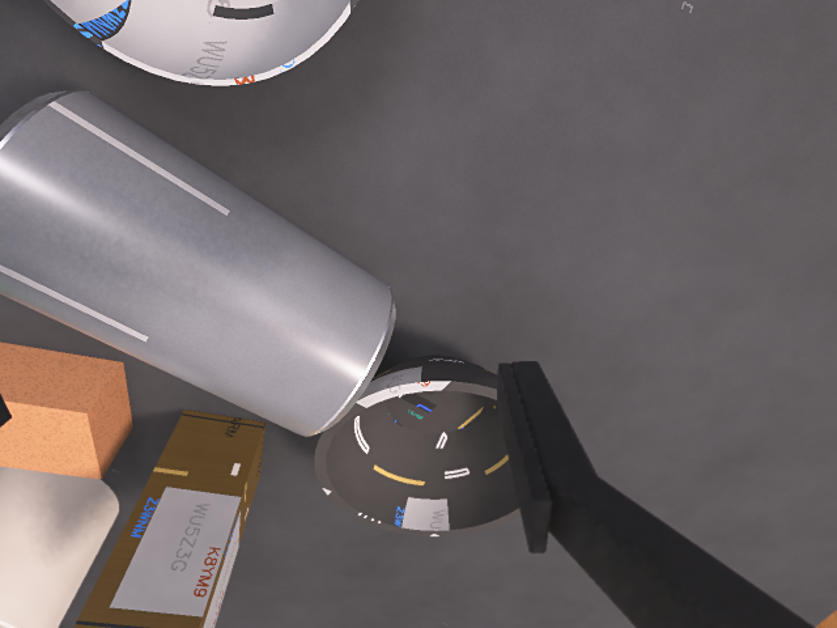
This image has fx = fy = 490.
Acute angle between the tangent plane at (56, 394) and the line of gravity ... 0°
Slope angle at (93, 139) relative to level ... 73°
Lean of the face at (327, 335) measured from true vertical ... 45°
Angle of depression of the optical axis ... 54°
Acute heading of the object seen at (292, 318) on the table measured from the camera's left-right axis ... 38°
